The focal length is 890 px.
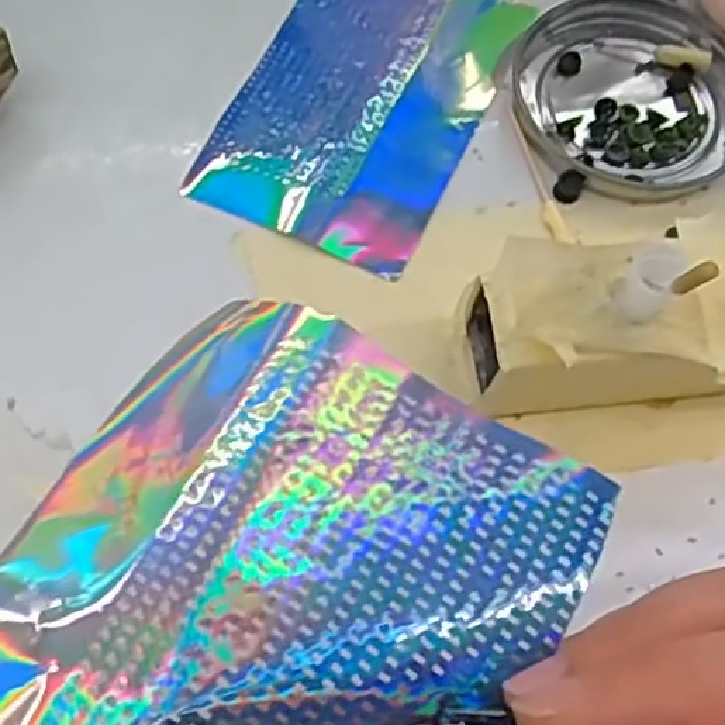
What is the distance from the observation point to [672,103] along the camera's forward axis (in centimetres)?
31.4

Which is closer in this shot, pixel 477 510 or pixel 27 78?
pixel 477 510

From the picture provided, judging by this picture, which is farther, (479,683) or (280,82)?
(280,82)

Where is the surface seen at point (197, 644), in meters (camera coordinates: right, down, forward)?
(-0.029, 0.049, 0.152)

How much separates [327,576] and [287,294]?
0.126 meters

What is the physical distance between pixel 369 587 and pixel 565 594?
3.7cm

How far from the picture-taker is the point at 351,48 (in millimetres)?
310

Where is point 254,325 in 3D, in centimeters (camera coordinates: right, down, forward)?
(-2.3, -0.8, 19.0)

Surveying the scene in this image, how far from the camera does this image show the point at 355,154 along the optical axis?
11.44 inches

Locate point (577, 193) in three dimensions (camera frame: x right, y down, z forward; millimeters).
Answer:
(68, -53, 293)

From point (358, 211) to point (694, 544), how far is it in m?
0.138

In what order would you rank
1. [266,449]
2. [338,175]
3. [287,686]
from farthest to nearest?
[338,175]
[266,449]
[287,686]

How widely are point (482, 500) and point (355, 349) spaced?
0.040 metres

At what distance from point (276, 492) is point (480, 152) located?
16.9cm

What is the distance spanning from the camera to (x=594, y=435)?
9.99 inches

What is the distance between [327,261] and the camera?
0.900 ft

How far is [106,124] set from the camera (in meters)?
0.295

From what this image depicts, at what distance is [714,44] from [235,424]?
238 millimetres

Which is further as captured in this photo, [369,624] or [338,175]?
[338,175]

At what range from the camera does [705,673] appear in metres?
0.131

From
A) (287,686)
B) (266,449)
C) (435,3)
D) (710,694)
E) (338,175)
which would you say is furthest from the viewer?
(435,3)

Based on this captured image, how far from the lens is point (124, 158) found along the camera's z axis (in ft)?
0.949

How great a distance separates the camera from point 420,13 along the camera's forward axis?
0.318 metres
